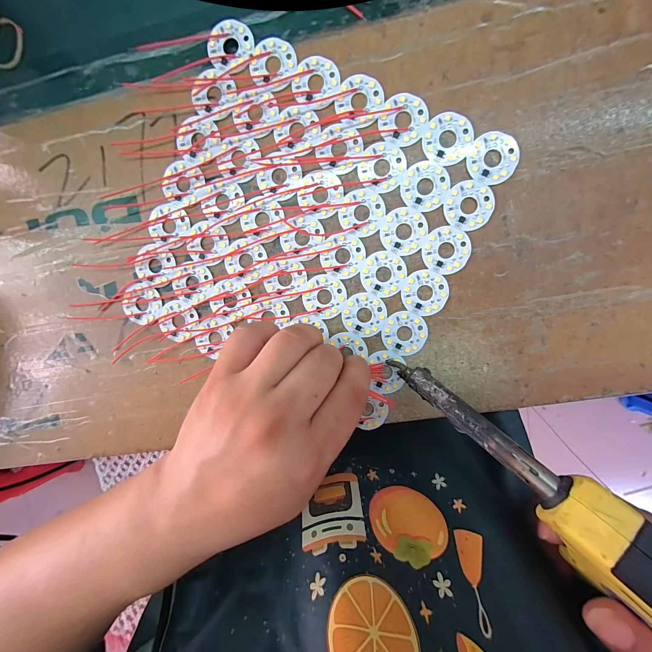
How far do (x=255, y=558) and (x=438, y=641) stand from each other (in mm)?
108

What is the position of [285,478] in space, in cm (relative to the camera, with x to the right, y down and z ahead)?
(-1.7, 6.6, 12.0)

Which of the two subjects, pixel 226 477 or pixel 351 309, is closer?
pixel 226 477

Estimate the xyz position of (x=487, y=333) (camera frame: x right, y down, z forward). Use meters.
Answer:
(0.110, 0.005, 0.191)

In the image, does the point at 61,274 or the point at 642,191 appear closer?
the point at 642,191

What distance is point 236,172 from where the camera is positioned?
192 mm

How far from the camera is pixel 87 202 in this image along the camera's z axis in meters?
0.205

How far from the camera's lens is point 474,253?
185 millimetres

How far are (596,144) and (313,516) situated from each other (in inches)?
11.61

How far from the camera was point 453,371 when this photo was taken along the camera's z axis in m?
0.196

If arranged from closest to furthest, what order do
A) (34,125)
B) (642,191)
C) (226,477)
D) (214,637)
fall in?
(226,477) → (214,637) → (642,191) → (34,125)

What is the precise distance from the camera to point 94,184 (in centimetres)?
20.4

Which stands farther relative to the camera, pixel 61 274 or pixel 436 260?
pixel 61 274

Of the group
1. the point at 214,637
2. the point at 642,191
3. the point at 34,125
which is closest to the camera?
the point at 214,637

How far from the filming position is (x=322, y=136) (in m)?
0.184

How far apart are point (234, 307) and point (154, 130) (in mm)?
135

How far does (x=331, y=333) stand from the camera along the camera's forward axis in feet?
0.656

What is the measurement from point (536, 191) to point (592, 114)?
5.1 cm

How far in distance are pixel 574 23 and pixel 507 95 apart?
0.165 feet

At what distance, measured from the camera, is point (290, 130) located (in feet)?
0.609

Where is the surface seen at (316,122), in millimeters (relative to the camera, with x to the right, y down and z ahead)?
(-6, -134, 184)

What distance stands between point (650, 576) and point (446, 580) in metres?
0.091

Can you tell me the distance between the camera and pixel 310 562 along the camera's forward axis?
0.164 m
